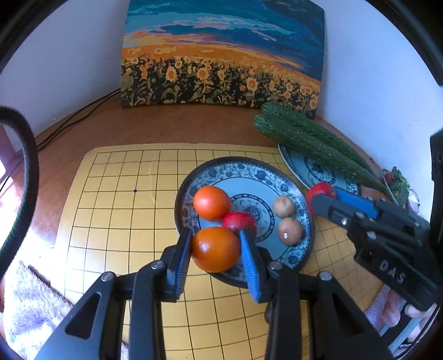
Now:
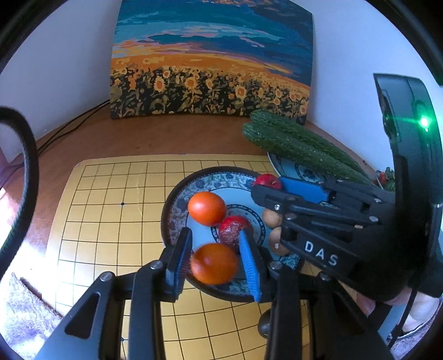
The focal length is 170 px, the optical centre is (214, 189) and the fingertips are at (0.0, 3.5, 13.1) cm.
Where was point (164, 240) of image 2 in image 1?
[177, 226]
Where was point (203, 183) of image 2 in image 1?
[216, 172]
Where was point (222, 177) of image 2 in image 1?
[234, 167]
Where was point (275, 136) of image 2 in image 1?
[286, 129]
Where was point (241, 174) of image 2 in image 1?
[252, 164]
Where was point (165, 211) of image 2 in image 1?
[178, 199]
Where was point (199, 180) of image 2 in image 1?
[211, 169]
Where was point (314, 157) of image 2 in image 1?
[323, 151]
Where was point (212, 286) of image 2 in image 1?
[221, 272]
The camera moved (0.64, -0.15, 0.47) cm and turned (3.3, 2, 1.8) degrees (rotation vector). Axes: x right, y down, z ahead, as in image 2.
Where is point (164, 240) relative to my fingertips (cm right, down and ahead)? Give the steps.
Same point in image 1: (177, 226)
Lens distortion: small
With the camera's turn undone = (177, 226) rotated by (-3.3, -2, -1.8) degrees = (172, 238)
Shift in x = 172 − 164 = 8 px, too small to triangulate
Depth ≈ 13.0 cm
Right of the camera ≈ -4.1 cm
Down from the camera ≈ 4.2 cm
From the fingertips = (right, down, depth) − fingertips = (-4.1, 4.2, 13.0) − (0.0, 3.5, 13.1) = (-4.1, 0.7, -0.1) cm
Would closing now pinch that exact spot? maybe
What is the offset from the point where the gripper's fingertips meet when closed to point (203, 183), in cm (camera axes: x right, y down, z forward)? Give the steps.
Same point in image 1: (216, 172)
Lens distortion: small
With the camera's turn undone = (216, 172) rotated by (-3.3, -2, -1.8) degrees = (210, 182)
Shift in x = 210 − 203 = 7 px, too small to triangulate
Depth ≈ 18.8 cm
Right of the camera = (x − centre x) × depth ÷ focal length = (203 − 214) × 18.8 ÷ 170 = -1.2 cm
Down from the camera = (y − centre y) × depth ÷ focal length = (183 − 189) × 18.8 ÷ 170 = -0.7 cm
From the fingertips = (right, down, depth) − fingertips = (-1.2, -0.7, 18.8) − (0.0, 3.5, 13.1) = (-1.2, -4.2, 5.7) cm
Would closing now pinch that exact spot? no
